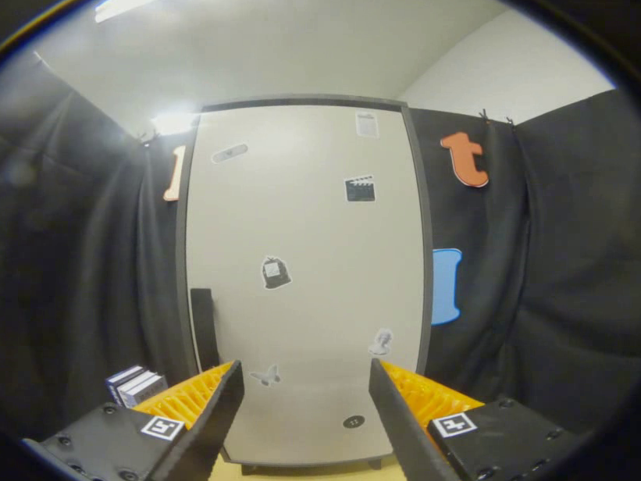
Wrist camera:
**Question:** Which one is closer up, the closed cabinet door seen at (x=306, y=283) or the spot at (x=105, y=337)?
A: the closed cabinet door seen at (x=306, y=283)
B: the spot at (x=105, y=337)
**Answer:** A

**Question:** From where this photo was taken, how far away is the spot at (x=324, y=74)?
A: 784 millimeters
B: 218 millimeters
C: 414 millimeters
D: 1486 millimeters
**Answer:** D

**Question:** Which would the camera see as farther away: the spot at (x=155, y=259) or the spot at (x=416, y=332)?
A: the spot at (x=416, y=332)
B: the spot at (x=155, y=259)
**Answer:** B

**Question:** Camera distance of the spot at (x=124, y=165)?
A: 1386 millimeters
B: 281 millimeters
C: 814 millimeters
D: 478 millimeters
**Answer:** C

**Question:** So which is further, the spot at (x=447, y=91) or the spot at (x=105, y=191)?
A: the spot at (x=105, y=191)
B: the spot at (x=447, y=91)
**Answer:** B

